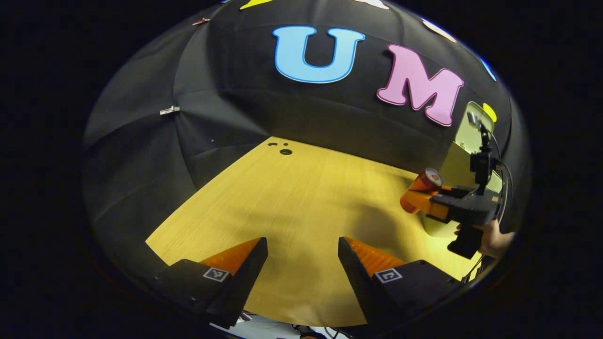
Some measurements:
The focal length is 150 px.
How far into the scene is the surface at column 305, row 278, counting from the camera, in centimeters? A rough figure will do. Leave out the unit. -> 23
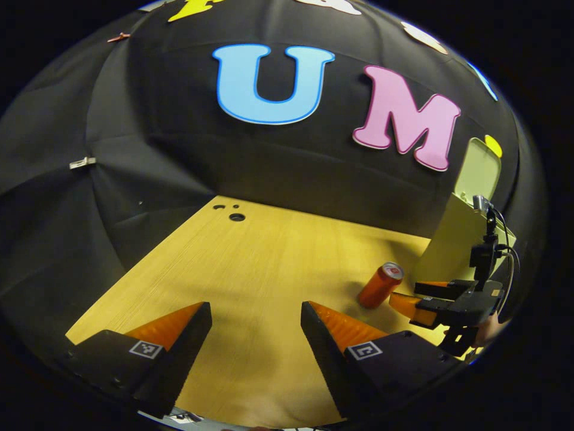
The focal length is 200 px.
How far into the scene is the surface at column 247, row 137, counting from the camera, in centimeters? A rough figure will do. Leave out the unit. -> 51
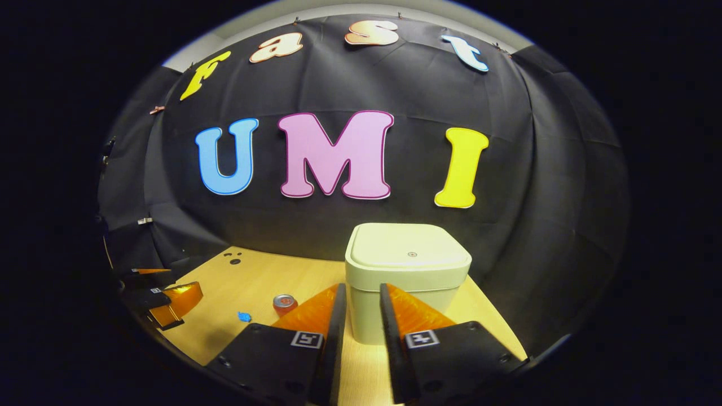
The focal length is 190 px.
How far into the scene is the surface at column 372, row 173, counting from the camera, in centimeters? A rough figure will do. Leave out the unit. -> 53
